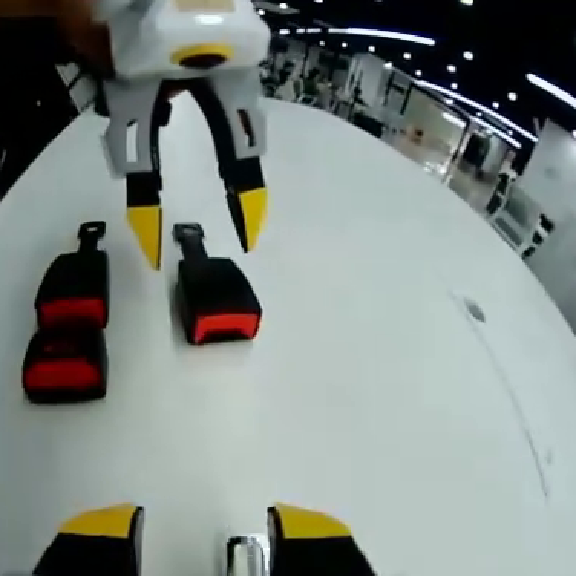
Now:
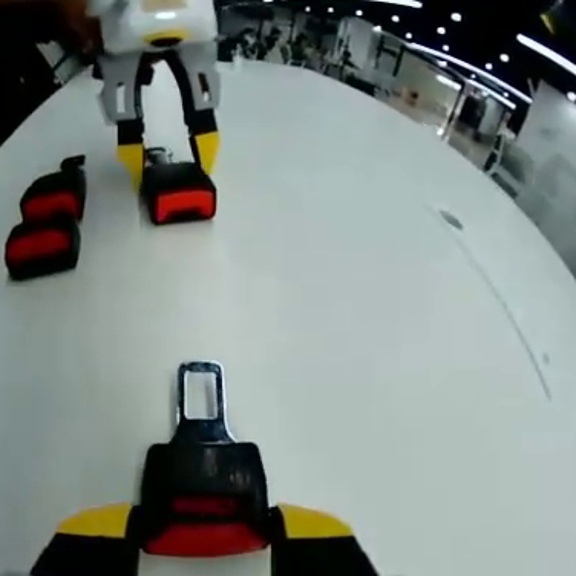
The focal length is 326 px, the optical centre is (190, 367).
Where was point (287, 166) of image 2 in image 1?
[320, 253]
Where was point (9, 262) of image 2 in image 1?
[28, 387]
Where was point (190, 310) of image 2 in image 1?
[229, 462]
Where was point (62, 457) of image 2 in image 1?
out of view
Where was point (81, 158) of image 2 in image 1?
[101, 226]
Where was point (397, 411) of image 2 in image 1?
[409, 551]
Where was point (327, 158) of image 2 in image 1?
[357, 239]
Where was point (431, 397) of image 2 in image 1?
[439, 531]
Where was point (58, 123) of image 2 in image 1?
[73, 165]
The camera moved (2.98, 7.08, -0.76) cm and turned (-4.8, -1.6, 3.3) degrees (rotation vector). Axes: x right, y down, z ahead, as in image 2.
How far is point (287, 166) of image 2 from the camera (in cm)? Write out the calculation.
Match in image 1: (320, 253)
Lens distortion: too large to triangulate
Depth by eye ≈ 29.9 cm
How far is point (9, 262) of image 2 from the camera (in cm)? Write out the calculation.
Match in image 1: (28, 387)
Lens distortion: too large to triangulate
Depth by eye ≈ 18.2 cm
